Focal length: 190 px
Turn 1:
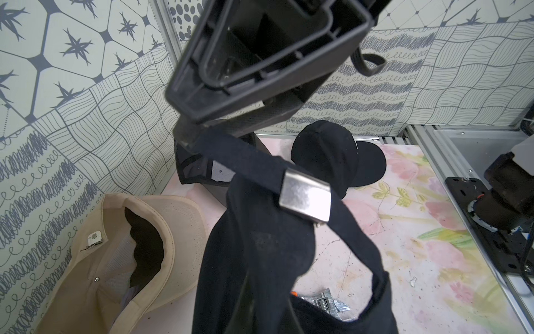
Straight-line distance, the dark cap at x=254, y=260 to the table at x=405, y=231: 444mm.
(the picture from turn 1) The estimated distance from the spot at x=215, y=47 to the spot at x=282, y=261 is 77mm.
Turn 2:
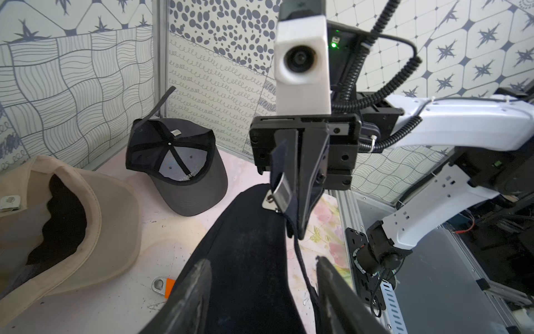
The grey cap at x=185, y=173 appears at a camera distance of 547mm.
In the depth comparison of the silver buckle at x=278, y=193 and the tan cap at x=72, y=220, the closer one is the silver buckle.
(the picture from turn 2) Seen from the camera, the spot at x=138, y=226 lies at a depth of 397mm.
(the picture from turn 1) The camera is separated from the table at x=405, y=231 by 386mm.
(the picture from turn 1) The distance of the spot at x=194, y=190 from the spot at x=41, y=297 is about 297mm.
